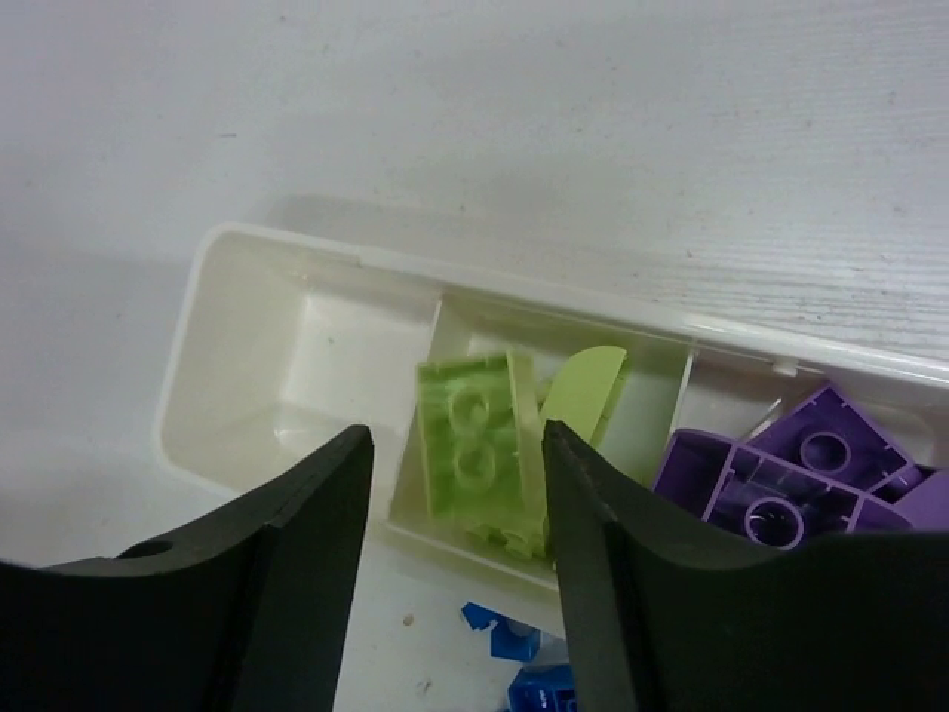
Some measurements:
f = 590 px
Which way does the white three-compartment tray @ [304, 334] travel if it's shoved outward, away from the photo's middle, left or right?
left

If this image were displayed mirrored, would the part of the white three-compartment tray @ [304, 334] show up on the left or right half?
right

